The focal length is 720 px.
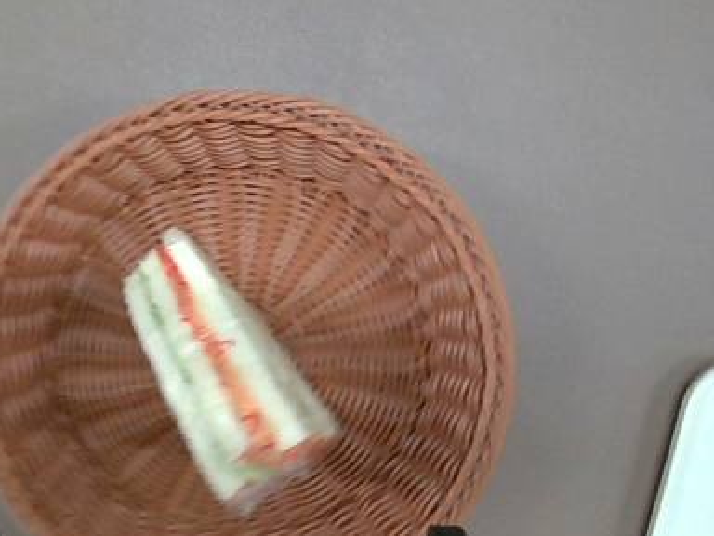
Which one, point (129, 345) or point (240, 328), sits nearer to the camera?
point (240, 328)

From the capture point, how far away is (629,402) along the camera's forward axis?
45.4cm

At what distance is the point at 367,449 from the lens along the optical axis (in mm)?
426

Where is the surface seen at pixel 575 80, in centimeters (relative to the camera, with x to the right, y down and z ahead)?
(12.2, -10.5, 43.1)

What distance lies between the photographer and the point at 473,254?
0.377m

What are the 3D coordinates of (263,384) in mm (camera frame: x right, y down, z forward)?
(-43, 52, 320)

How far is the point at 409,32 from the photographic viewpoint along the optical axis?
419 millimetres

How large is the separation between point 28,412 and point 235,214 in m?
0.163

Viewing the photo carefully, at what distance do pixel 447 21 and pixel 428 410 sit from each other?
221mm

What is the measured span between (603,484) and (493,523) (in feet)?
0.234

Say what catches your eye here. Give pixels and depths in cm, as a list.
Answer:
- basket (408, 248): 40.7 cm
- sandwich (222, 369): 32.9 cm

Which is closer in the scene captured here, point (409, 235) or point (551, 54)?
point (409, 235)

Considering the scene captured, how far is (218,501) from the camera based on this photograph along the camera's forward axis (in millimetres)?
423

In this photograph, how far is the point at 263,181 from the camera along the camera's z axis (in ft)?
1.329

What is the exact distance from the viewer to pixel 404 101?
42.2 cm

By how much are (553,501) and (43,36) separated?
0.411 metres

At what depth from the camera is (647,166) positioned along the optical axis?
44.1 centimetres

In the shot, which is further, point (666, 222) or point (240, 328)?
point (666, 222)
